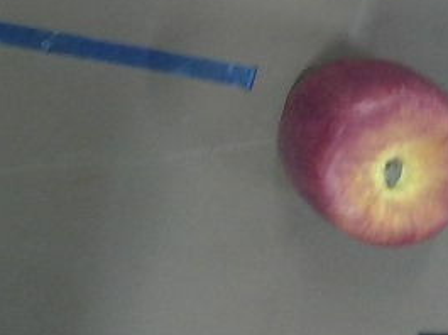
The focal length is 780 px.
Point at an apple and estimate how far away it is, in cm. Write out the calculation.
Location: (381, 153)
Opposite edges: (326, 217), (428, 80)
Size in the image = sqrt((428 - 326)^2 + (217 - 80)^2) = 171 px
Real size: about 6.6 cm
Depth = focal length * real size / size in the image = 780 * 6.6 / 171 = 30.1 cm
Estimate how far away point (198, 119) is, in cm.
35.3
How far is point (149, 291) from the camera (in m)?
0.372
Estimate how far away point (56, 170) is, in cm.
35.4
